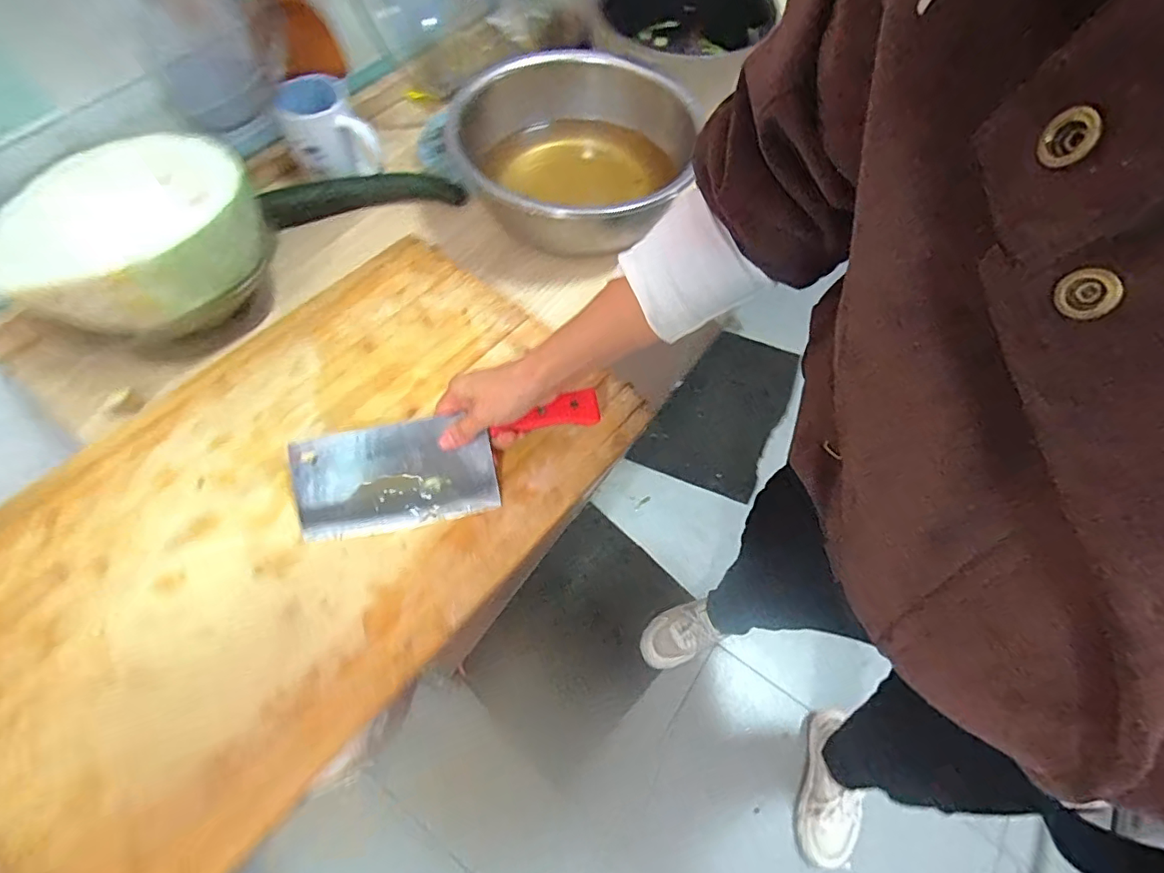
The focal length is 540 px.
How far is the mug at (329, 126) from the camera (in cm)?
63.2
